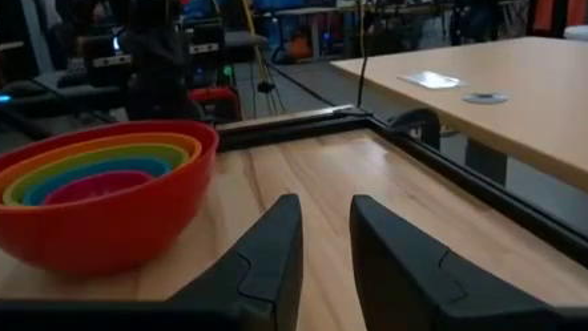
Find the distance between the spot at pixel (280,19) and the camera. Estimated at 526.2 cm.
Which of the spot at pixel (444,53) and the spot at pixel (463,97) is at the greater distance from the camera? The spot at pixel (444,53) lies farther out.
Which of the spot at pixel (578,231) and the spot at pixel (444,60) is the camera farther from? The spot at pixel (444,60) sits farther back.
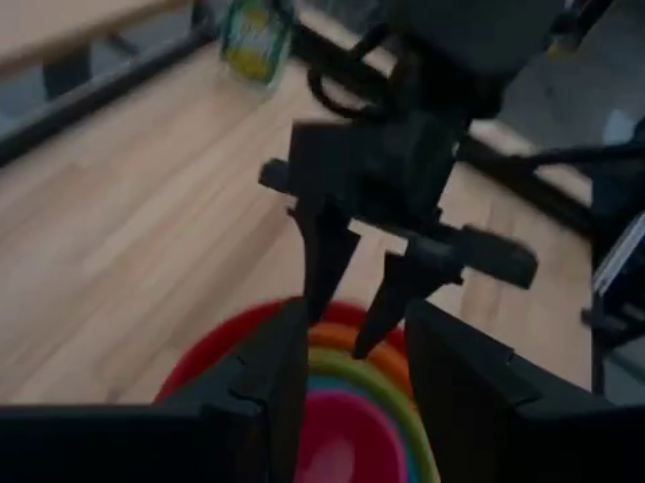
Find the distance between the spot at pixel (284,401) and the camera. Estimated at 7.0 cm.
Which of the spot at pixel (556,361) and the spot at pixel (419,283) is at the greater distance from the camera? The spot at pixel (556,361) lies farther out.
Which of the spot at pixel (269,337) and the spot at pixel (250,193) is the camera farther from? The spot at pixel (250,193) sits farther back.
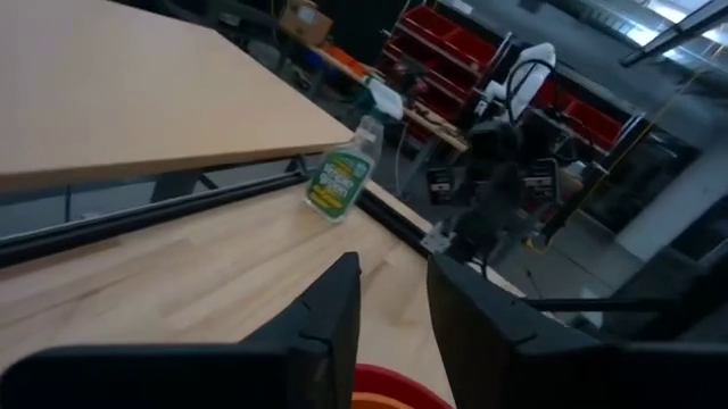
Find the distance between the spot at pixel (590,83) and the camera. Estimated at 375.1 cm.
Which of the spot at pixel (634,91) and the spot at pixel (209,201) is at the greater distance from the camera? The spot at pixel (634,91) lies farther out.
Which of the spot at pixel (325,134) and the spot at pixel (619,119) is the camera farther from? The spot at pixel (619,119) sits farther back.
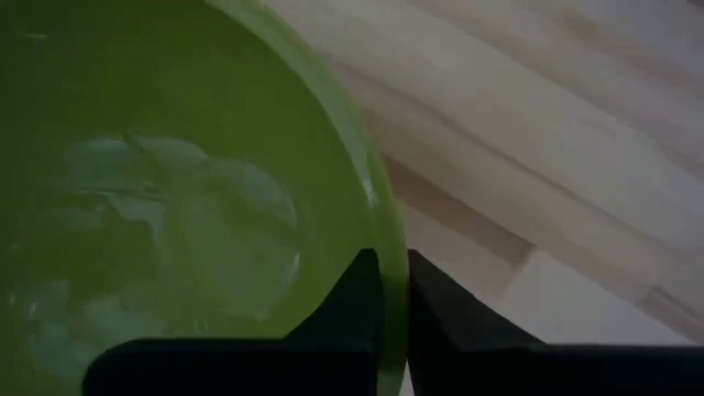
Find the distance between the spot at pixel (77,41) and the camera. Estimated at 12.4 cm.
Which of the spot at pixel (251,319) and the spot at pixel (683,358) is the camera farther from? The spot at pixel (251,319) sits farther back.
